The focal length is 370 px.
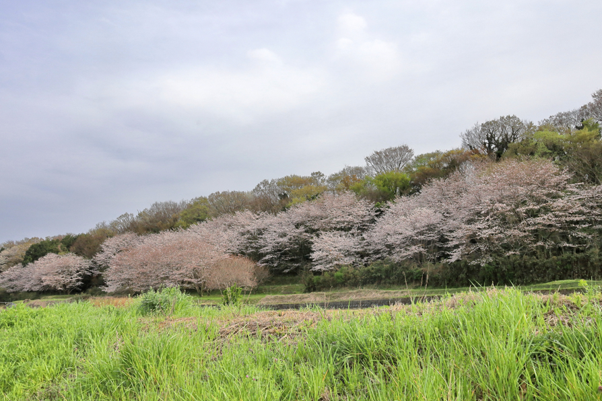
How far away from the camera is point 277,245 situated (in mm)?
31936

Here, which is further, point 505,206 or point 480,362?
point 505,206

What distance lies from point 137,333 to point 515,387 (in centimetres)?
449

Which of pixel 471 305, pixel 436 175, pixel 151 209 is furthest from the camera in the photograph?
pixel 151 209

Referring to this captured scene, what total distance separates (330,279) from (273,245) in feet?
29.8

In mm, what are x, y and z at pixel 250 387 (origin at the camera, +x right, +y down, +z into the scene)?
(-371, 1371, 2720)

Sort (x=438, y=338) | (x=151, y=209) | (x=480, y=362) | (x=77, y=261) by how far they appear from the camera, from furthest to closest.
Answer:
(x=151, y=209) → (x=77, y=261) → (x=438, y=338) → (x=480, y=362)

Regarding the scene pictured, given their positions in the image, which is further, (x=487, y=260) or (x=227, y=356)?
(x=487, y=260)

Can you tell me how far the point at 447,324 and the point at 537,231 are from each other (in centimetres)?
1820

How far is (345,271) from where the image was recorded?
2373 cm

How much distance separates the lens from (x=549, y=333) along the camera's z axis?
8.92ft

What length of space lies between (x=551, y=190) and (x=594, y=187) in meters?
2.11

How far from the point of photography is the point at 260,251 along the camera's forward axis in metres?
32.2

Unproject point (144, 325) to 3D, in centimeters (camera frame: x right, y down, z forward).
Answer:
(-241, 193, 576)

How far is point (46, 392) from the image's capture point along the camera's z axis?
3.97 meters

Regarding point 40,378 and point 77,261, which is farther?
point 77,261

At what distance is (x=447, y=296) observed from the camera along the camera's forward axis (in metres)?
4.29

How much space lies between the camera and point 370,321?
378 cm

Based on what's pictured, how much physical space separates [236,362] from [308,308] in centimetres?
240

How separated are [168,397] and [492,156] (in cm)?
3008

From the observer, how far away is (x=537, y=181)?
17758 mm

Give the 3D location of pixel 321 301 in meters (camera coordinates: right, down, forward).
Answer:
(0.99, 4.85, 17.89)

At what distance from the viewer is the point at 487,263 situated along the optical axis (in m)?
17.9
